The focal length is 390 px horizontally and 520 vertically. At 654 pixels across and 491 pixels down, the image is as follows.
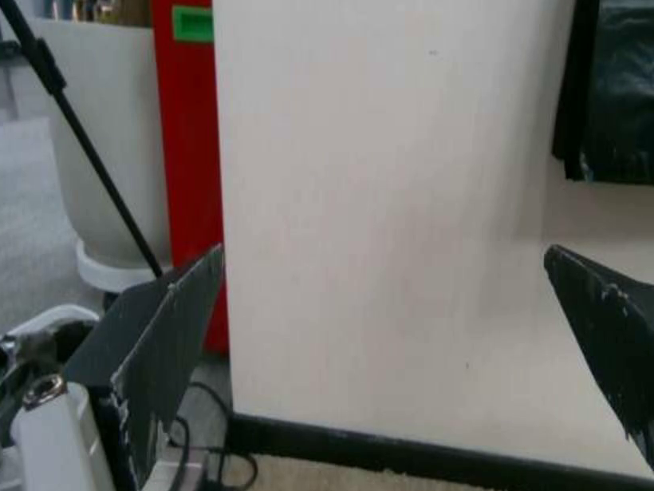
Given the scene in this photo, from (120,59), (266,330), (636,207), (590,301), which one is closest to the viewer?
(590,301)

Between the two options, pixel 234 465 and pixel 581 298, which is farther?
pixel 234 465

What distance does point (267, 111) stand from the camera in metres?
0.518

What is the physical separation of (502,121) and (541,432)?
14.52 inches

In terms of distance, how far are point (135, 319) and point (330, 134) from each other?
439 millimetres

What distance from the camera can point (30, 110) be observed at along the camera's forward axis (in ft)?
9.907

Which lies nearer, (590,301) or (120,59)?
(590,301)

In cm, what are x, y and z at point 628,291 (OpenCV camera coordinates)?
(7.1, 0.8, 8.7)

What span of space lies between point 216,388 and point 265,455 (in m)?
0.187

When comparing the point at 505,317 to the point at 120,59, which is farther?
the point at 120,59

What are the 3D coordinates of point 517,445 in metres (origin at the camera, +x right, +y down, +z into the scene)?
(0.300, 0.236, 0.594)

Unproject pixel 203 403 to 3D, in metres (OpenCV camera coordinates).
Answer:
(-0.236, 0.228, 0.761)

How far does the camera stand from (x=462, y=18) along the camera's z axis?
439mm

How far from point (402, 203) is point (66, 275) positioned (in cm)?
113.3

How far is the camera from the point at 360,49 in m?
0.471

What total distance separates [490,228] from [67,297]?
44.36 inches

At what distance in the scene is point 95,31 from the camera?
2.477 ft

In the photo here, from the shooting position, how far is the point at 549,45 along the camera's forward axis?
429 mm

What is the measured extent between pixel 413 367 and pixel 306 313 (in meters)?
0.174

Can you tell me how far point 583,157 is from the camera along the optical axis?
0.384m

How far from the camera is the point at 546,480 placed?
1.945ft

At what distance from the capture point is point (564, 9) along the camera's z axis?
0.417 m

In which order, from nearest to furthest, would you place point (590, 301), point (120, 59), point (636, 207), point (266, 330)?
1. point (590, 301)
2. point (636, 207)
3. point (266, 330)
4. point (120, 59)
